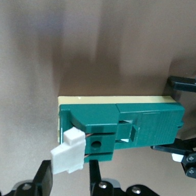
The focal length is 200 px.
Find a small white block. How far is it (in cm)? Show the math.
Position in the image: (66, 154)
Opposite edges: (50, 151), (84, 149)
Span in the image = √((84 − 50)² + (151 − 149)²) = 34 px
Real span ≈ 2.6 cm
Depth = focal length × real span ÷ span in the image = 200 × 2.6 ÷ 34 = 15.3 cm
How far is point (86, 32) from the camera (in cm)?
16.6
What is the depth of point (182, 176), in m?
0.290
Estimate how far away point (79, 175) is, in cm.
24.8
